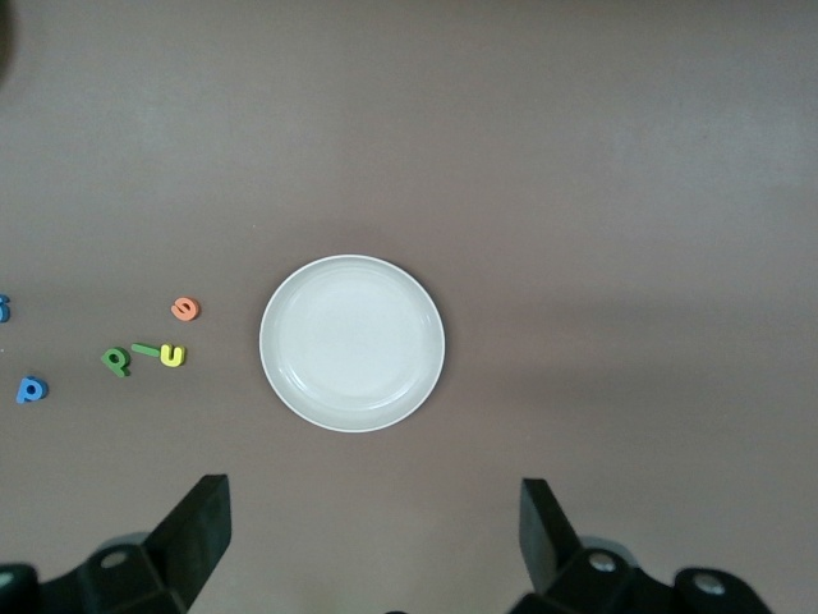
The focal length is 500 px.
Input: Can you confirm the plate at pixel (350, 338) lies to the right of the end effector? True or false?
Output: false
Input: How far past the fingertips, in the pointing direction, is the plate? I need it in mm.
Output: 390 mm
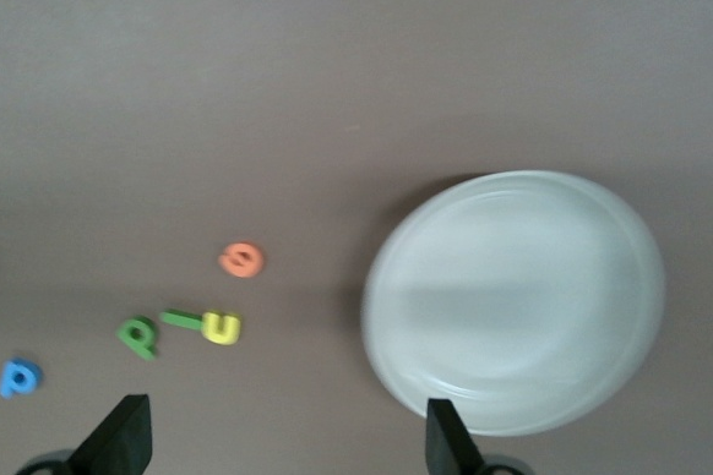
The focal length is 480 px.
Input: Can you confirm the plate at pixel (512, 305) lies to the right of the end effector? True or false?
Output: true
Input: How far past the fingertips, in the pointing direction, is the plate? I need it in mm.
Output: 185 mm
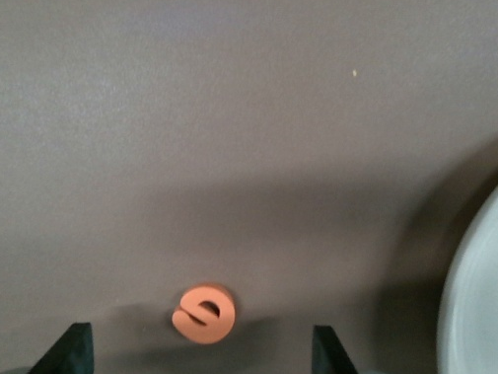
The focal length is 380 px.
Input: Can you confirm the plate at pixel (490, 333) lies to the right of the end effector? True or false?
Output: true
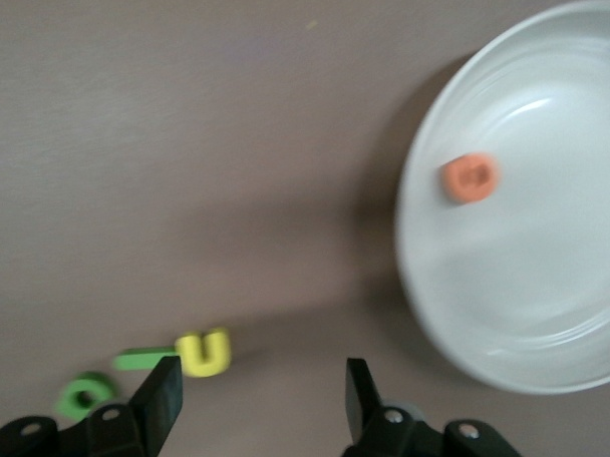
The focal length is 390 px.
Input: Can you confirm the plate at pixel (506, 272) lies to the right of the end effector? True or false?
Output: true
